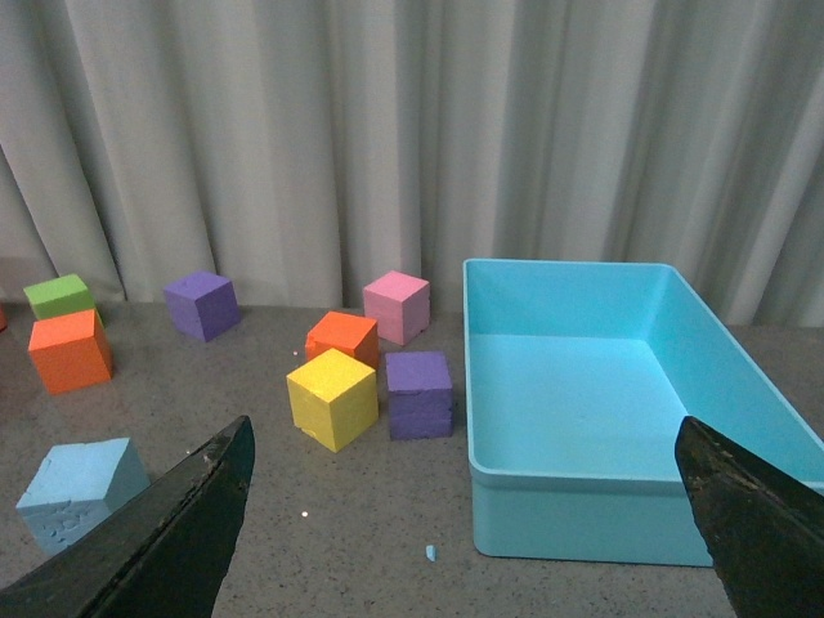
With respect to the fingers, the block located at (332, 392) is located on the left.
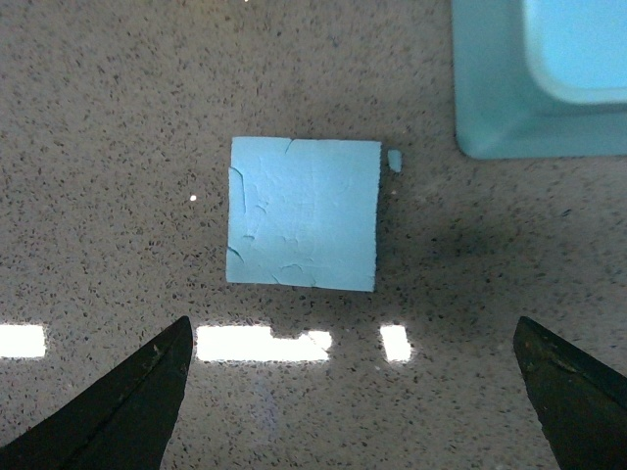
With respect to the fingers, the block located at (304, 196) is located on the left.
